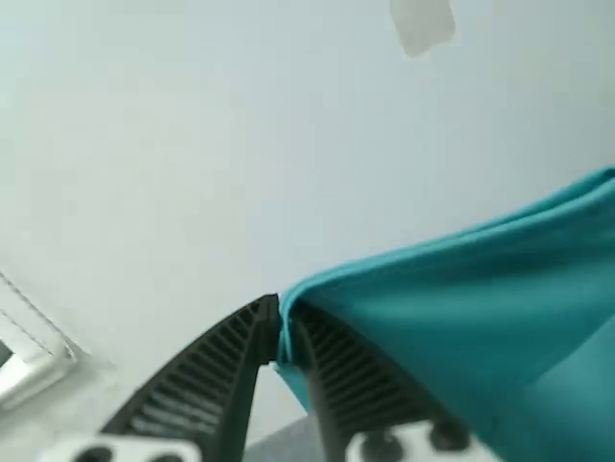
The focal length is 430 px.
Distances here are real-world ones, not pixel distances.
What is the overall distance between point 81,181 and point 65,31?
140 millimetres

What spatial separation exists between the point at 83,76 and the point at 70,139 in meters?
0.06

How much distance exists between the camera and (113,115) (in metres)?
0.43

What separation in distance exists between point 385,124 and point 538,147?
19.4cm

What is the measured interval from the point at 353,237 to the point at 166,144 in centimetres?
23.2

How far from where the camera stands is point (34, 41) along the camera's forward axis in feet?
1.31

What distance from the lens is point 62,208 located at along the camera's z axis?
444mm

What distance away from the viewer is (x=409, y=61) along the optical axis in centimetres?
46.3

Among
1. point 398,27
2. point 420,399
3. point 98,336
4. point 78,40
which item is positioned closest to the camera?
point 420,399

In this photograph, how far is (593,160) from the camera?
533 millimetres

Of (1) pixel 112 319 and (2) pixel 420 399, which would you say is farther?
(1) pixel 112 319

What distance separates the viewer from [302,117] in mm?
465

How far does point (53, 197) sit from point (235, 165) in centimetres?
18.5

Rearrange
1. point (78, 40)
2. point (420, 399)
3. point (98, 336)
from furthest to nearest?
point (98, 336) > point (78, 40) > point (420, 399)

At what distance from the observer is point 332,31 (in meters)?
0.45

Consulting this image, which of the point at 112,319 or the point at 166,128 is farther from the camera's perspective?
the point at 112,319

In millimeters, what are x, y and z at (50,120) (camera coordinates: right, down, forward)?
(-247, -107, 420)

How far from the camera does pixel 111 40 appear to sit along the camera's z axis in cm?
41.2

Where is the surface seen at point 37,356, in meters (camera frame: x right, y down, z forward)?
(-0.295, 0.137, 0.478)

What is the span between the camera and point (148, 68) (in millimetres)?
424

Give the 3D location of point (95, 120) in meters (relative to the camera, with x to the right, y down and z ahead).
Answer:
(-0.207, -0.109, 0.428)

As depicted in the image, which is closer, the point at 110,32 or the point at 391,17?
the point at 110,32

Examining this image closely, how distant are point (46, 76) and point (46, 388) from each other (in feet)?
1.16
